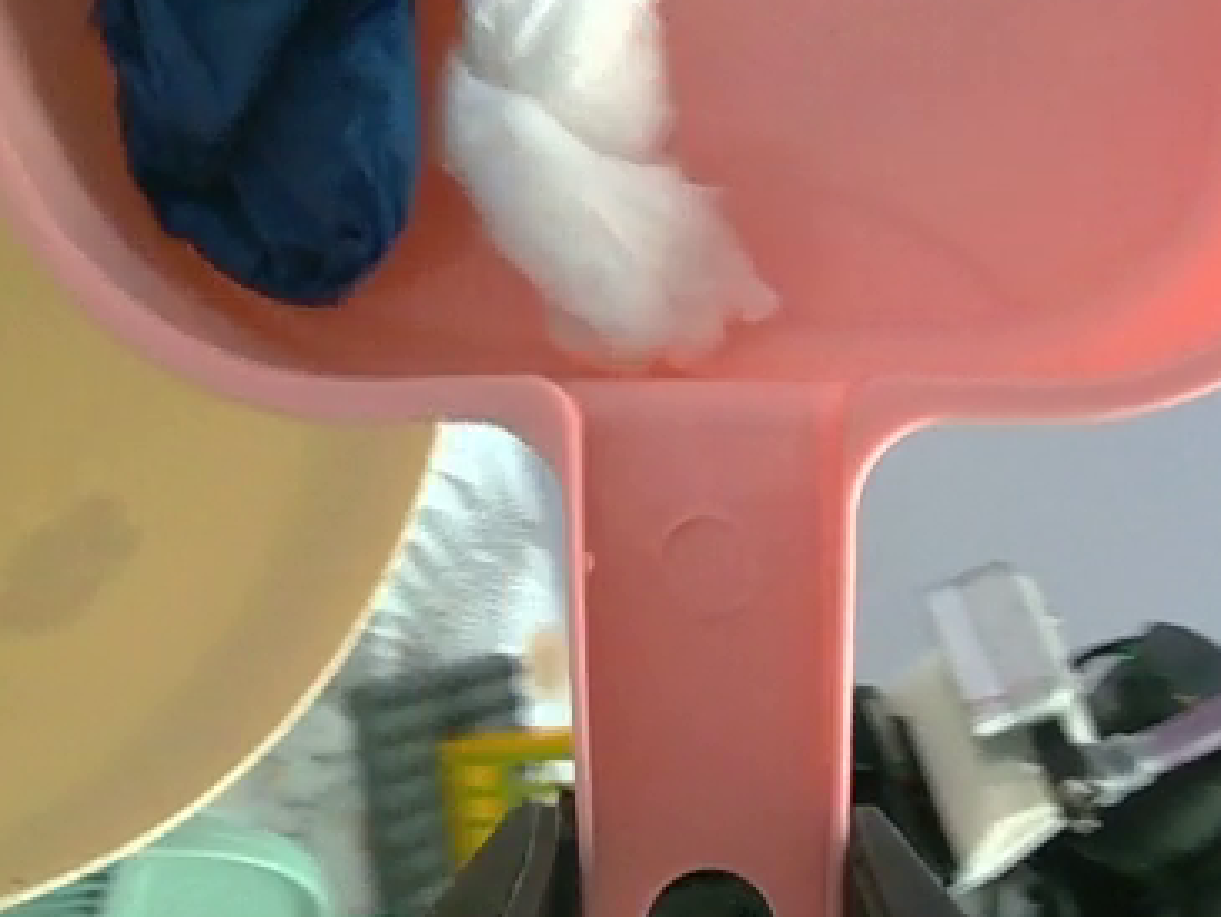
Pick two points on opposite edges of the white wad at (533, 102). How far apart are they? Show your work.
Physical size ≈ 2.4 cm
Edges: (441, 137), (664, 53)
Size in pixels = sqrt((664 - 441)^2 + (137 - 53)^2) = 238 px
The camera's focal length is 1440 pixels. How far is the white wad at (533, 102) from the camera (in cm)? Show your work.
Depth = focal length * physical size / size in pixels = 1440 * 2.4 / 238 = 14.5 cm
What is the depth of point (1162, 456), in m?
0.72
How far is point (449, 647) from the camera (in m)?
0.68
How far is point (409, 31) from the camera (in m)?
0.14
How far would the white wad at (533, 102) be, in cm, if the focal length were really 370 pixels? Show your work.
Depth = focal length * physical size / size in pixels = 370 * 2.4 / 238 = 3.7 cm
